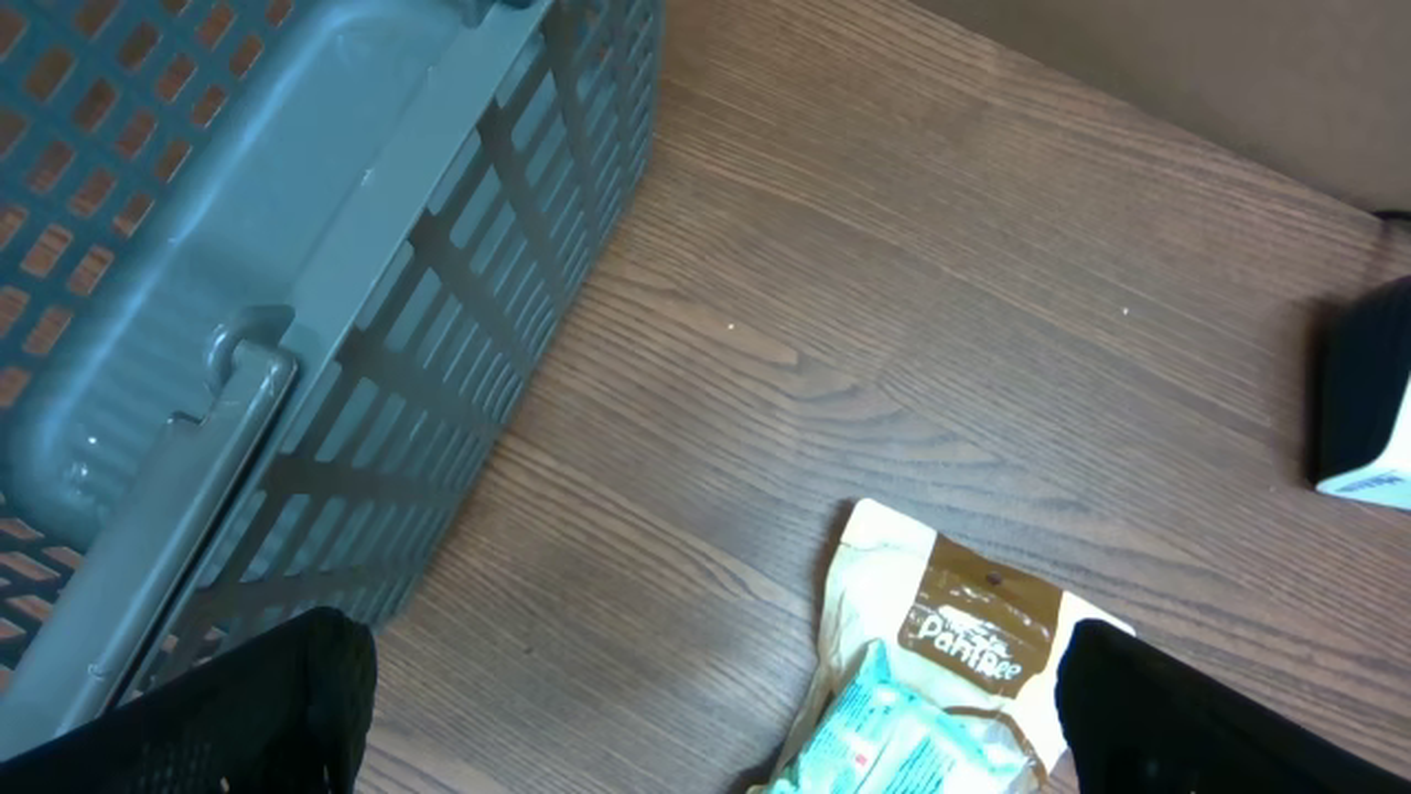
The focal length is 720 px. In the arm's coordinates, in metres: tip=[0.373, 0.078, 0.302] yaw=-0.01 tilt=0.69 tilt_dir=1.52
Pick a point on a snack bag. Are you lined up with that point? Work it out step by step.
Snack bag: pixel (949, 627)
Where the gripper would land if lowered vertically: (685, 586)
Error right in the picture ≈ 0.129 m
Error up in the picture ≈ -0.018 m
Picture right, in the arm's axes = (cos(yaw), sin(yaw)) = (cos(-0.01), sin(-0.01)) = (1.000, -0.010)
Picture up, in the arm's axes = (-sin(yaw), cos(yaw)) = (0.010, 1.000)
Move = error right × picture right + error up × picture up = 0.129 × (1.000, -0.010) + (-0.018) × (0.010, 1.000) = (0.129, -0.019) m
Goal = tip + move = (0.373, 0.078) + (0.129, -0.019) = (0.502, 0.059) m
Length of the move = √(0.129² + (-0.019)²) = 0.130 m
Lined up (within 0.02 m)? 0.130 ≥ 0.02, so no
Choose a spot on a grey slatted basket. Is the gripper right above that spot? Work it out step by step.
Grey slatted basket: pixel (320, 177)
Where the gripper would land if lowered vertically: (685, 586)
Error right in the picture ≈ -0.219 m
Error up in the picture ≈ 0.232 m
Picture right, in the arm's axes = (cos(yaw), sin(yaw)) = (cos(-0.01), sin(-0.01)) = (1.000, -0.010)
Picture up, in the arm's axes = (-sin(yaw), cos(yaw)) = (0.010, 1.000)
Move = error right × picture right + error up × picture up = -0.219 × (1.000, -0.010) + 0.232 × (0.010, 1.000) = (-0.217, 0.234) m
Goal = tip + move = (0.373, 0.078) + (-0.217, 0.234) = (0.156, 0.312) m
Length of the move = √((-0.217)² + 0.234²) = 0.319 m
Lined up (within 0.02 m)? 0.319 ≥ 0.02, so no
